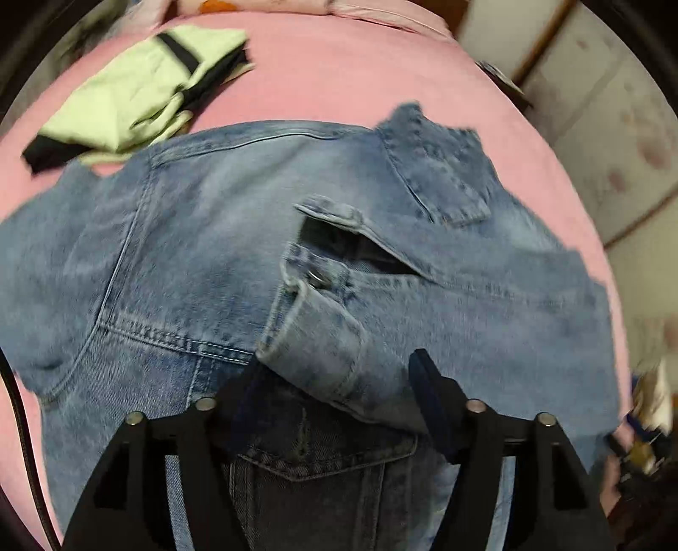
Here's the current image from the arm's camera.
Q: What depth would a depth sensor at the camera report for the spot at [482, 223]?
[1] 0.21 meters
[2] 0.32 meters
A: 1
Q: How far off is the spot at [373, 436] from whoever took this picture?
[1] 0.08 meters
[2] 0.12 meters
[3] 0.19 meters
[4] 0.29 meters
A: 2
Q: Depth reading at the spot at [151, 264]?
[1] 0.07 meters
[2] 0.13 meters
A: 2
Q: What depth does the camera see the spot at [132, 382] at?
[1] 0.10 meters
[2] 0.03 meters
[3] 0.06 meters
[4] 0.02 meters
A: 1
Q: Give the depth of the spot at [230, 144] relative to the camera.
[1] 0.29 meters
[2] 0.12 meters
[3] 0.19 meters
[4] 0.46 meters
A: 3
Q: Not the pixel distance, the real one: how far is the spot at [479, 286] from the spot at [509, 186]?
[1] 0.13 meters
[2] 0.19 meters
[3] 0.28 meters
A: 2
